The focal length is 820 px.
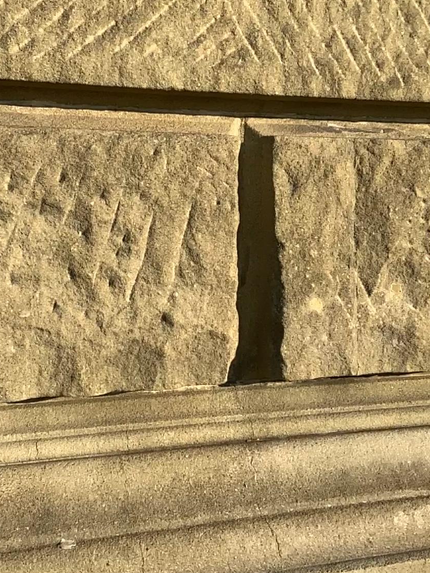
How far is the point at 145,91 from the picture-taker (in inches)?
54.7

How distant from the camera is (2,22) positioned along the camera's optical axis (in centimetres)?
122

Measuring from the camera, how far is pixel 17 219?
1.28 meters

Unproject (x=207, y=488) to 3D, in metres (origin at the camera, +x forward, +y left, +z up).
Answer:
(1.44, 0.01, -0.35)

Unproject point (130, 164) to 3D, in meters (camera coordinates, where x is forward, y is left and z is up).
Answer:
(1.33, 0.14, 0.20)

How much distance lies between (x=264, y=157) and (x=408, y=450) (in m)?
0.63

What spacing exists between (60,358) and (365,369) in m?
0.57

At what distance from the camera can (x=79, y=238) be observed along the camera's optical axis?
132cm

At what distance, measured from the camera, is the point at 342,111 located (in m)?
1.55

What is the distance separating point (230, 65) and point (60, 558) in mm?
841

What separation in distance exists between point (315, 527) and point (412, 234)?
0.55 meters

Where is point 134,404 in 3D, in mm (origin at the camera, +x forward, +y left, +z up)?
(1481, 146, -211)

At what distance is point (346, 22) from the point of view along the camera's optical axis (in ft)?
4.71

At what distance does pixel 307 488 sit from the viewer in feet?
4.92

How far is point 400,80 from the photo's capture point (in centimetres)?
149

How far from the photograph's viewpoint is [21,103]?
1313 mm

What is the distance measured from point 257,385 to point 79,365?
0.38 meters
